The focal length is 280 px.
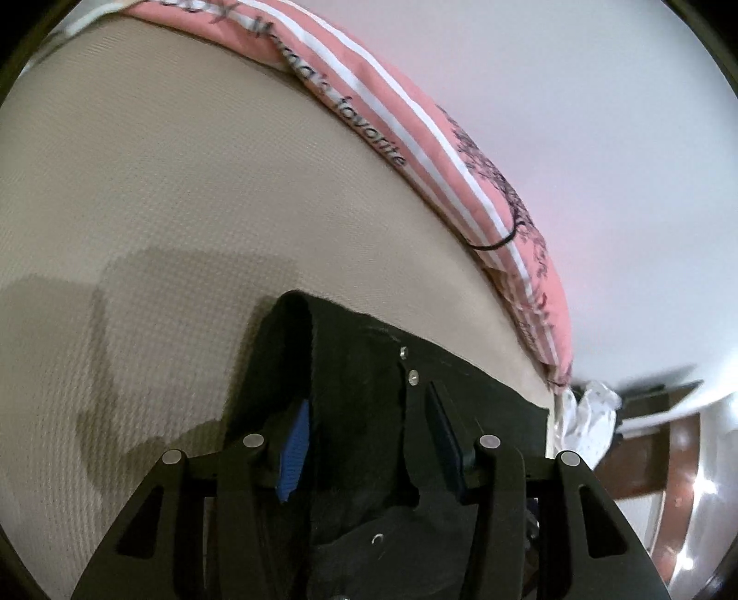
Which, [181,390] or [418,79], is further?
[418,79]

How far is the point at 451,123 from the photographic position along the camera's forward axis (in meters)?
0.195

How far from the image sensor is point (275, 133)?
13.7 cm

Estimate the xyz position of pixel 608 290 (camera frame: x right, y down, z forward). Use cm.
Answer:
(59.9, -5.3, 52.6)

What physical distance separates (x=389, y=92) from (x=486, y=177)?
4.56 inches

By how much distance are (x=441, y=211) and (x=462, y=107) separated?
0.656 ft

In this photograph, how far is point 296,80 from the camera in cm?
15.0

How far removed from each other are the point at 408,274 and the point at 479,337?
0.134 meters

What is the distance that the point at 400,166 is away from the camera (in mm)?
208

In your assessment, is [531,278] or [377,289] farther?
[531,278]

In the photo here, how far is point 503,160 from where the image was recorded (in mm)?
355

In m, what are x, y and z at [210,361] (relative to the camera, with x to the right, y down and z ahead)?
(-0.064, 0.020, 0.100)

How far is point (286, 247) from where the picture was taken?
0.446 ft

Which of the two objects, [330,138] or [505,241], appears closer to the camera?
[330,138]

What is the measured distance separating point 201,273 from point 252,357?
0.042 meters

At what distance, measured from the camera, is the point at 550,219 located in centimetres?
42.3

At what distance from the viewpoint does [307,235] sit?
0.146 metres

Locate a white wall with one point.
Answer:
[554, 92]

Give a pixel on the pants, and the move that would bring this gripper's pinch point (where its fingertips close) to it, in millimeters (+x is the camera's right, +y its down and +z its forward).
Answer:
(355, 396), offset (-7, 7, 5)
